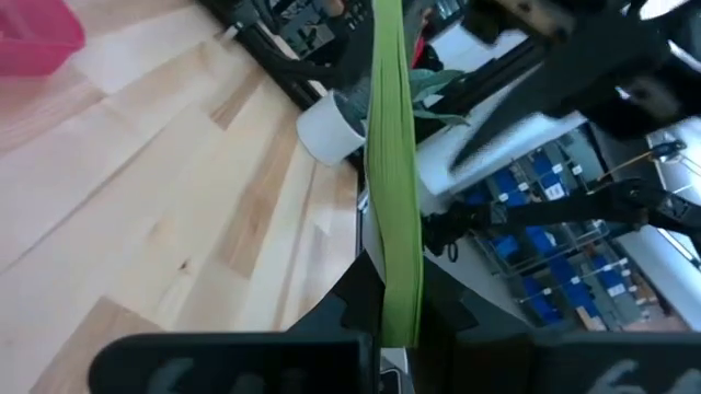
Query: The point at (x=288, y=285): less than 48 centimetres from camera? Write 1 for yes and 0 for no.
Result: 1
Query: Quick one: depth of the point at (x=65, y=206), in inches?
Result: Approximately 8.6 inches.
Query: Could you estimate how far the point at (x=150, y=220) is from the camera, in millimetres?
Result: Close to 263 millimetres.
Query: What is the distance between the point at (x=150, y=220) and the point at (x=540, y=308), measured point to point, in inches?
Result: They're about 213.3 inches apart.
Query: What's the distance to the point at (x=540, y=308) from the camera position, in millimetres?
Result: 4756 millimetres or so.
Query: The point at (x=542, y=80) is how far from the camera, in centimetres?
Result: About 13.5 centimetres from the camera.
